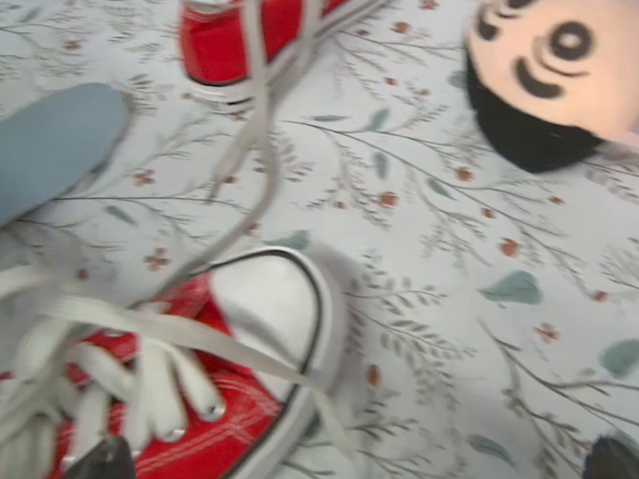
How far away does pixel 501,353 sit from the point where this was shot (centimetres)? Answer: 23.9
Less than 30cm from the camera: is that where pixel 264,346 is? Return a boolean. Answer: True
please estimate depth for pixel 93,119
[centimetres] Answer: 34.4
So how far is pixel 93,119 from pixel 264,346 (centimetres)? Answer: 22.5
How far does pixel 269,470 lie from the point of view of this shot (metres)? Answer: 0.209
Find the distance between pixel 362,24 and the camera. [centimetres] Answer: 38.9
